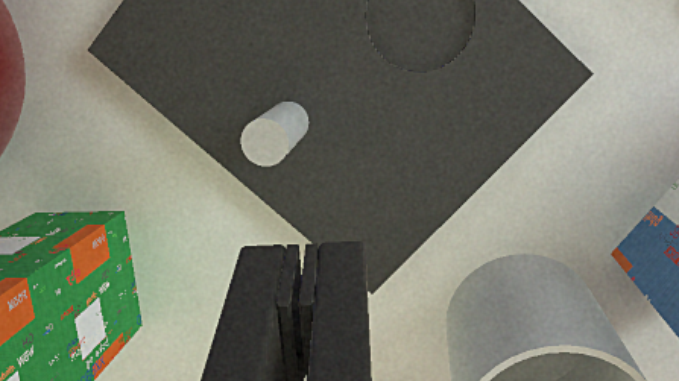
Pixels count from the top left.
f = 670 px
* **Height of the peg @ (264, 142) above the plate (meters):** 0.06
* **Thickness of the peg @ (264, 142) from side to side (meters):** 0.02
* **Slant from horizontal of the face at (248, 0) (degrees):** 0
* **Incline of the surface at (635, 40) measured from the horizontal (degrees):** 0
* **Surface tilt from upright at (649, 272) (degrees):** 0
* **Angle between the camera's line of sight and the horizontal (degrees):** 74
